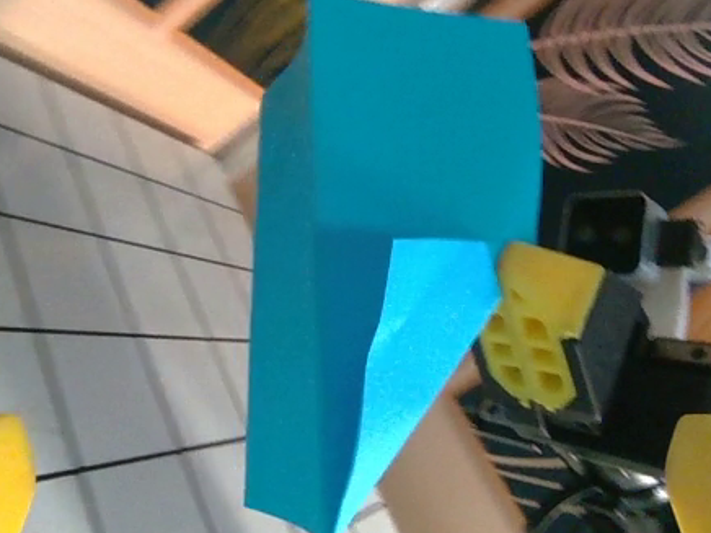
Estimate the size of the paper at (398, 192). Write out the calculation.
Physical size: about 16.8 cm
Endpoints: (383, 470), (408, 9)
Size in the image = sqrt((408 - 383)^2 + (470 - 9)^2) = 462 px
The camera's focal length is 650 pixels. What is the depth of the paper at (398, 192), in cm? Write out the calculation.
Depth = focal length * physical size / size in the image = 650 * 16.8 / 462 = 23.6 cm
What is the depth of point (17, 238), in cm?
47.8
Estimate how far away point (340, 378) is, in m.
0.20
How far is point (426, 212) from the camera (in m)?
0.23
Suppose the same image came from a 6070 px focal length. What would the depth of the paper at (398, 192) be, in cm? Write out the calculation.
Depth = focal length * physical size / size in the image = 6070 * 16.8 / 462 = 220.7 cm
